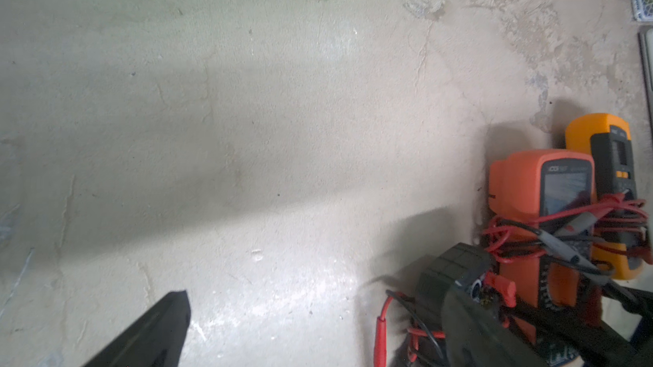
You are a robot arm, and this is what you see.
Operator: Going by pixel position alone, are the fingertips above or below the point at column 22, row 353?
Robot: above
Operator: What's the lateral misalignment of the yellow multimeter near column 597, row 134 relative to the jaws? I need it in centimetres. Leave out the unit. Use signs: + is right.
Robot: +25.1
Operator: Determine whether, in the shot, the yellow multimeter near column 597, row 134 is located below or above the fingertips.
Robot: above
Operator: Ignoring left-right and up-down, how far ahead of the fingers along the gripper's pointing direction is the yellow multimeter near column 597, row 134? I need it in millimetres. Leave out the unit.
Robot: 161
